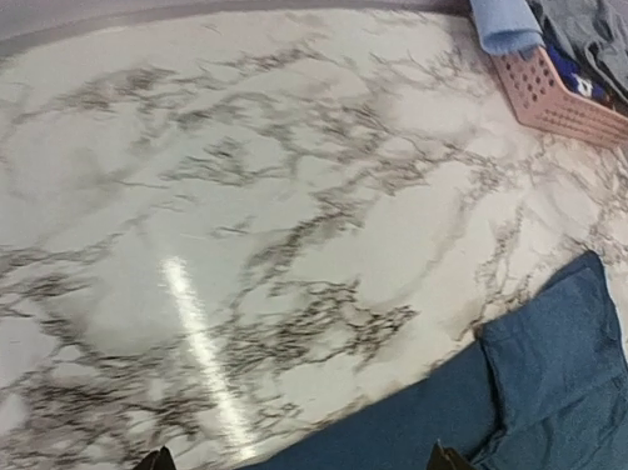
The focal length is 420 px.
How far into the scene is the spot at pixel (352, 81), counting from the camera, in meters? Around 0.387 meters.
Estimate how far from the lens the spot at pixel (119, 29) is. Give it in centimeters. Around 31.7 centimeters.
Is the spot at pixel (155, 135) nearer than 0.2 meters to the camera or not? No.
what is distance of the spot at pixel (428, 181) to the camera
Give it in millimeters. Around 376 millimeters.
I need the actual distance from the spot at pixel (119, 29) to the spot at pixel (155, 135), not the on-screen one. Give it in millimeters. Around 122 millimeters.
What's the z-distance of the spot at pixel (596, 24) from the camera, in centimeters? Around 50.5 centimeters.
